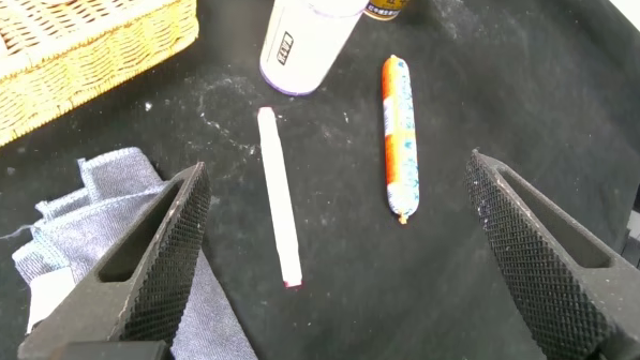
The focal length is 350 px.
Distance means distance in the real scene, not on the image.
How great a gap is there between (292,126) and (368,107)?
0.09 m

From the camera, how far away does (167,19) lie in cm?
26.3

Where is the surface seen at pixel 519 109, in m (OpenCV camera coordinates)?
(0.245, -0.086, 0.431)

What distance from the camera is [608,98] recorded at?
1.644ft

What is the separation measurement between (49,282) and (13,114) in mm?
116

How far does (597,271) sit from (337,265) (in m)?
0.22

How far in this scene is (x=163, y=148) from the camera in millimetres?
273

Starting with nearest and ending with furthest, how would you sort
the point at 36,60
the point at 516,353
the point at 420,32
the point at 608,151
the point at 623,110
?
the point at 36,60
the point at 516,353
the point at 420,32
the point at 608,151
the point at 623,110

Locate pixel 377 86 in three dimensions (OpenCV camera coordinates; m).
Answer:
(0.061, -0.099, 0.369)

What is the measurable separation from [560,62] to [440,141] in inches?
10.61

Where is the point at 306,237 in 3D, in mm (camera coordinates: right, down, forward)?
(-12, 48, 289)

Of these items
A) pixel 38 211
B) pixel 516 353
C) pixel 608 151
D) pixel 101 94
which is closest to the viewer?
pixel 38 211

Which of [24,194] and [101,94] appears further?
[101,94]

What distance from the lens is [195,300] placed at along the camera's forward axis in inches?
8.94

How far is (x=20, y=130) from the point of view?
0.781 ft

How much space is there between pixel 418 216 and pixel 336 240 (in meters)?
0.09

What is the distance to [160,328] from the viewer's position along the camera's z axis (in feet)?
0.26

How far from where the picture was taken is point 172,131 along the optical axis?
280 millimetres

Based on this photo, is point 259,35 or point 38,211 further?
point 259,35

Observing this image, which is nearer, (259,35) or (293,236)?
(293,236)

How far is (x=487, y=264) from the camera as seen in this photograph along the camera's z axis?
34.1 centimetres

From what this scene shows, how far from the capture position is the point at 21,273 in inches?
8.18

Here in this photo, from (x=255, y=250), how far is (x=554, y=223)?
0.22 meters
